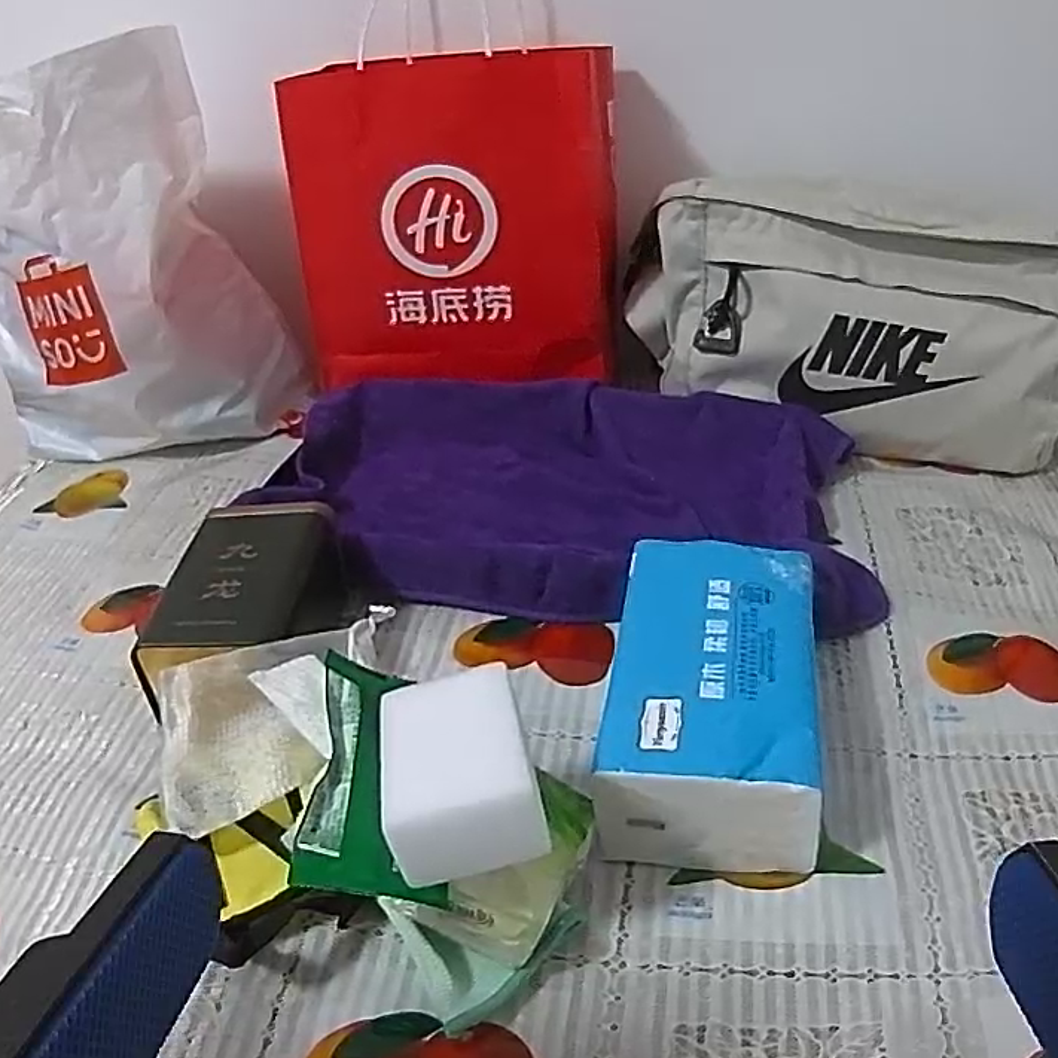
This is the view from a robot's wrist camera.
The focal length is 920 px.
- Which half of the photo should I crop off to remove the blue tissue pack, right or left?
1) left
2) right
- 2
- If held right in front of the wrist camera, which would block less of the view, the white sponge block at column 459, row 787 or the blue tissue pack?
1) the white sponge block
2) the blue tissue pack
- 1
- If the wrist camera were aimed at the blue tissue pack, which way should it pan to aim at the white sponge block at column 459, row 787, left or right?
1) right
2) left
- 2
- To make the centring error on the grey Nike bag at column 939, row 331 worse, should the camera be rotated right or left?
1) left
2) right
- 1
